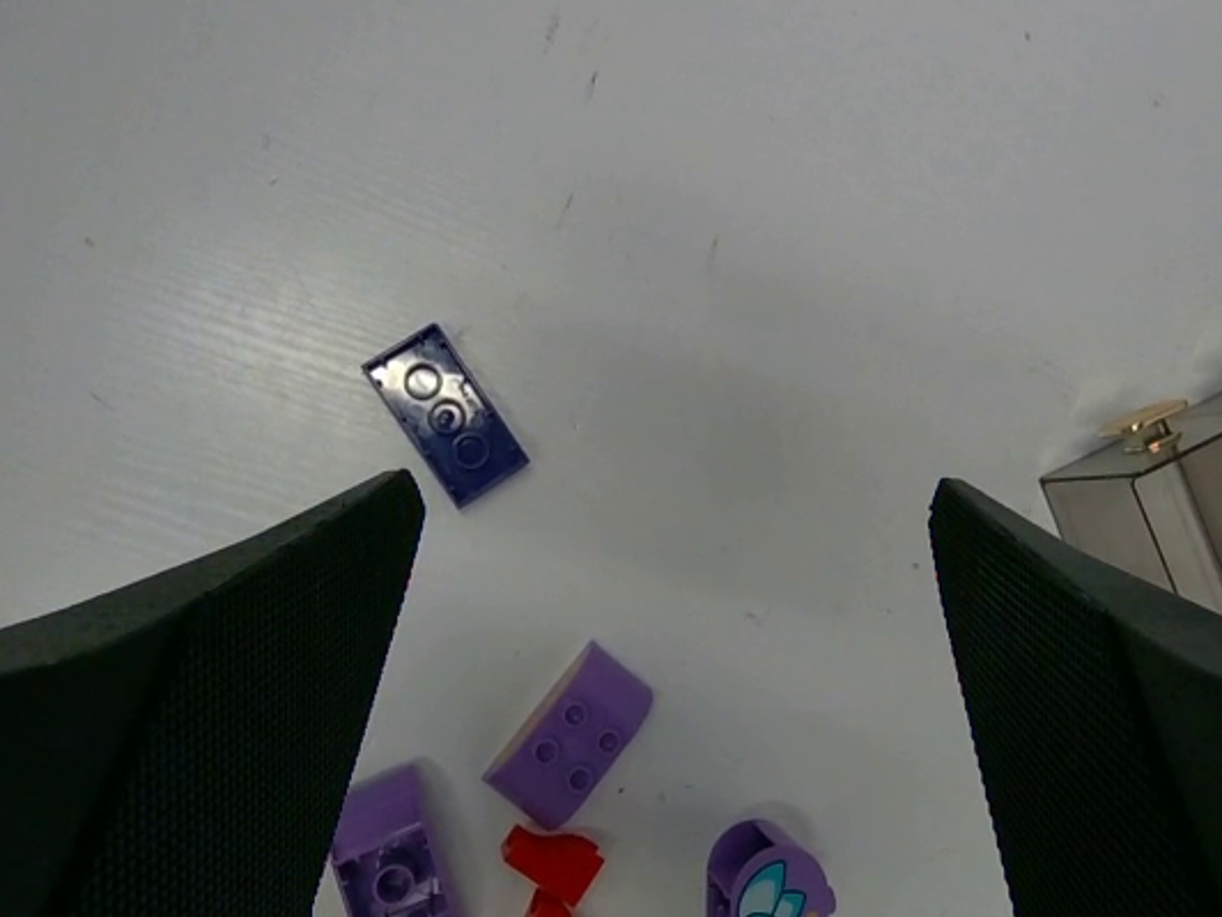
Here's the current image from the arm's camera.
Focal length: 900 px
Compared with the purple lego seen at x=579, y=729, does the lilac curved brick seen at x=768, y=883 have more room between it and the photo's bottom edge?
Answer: No
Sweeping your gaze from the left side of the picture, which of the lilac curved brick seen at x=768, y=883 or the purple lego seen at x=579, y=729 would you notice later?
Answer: The lilac curved brick
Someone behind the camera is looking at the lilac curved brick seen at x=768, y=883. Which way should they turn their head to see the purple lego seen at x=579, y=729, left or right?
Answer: Left
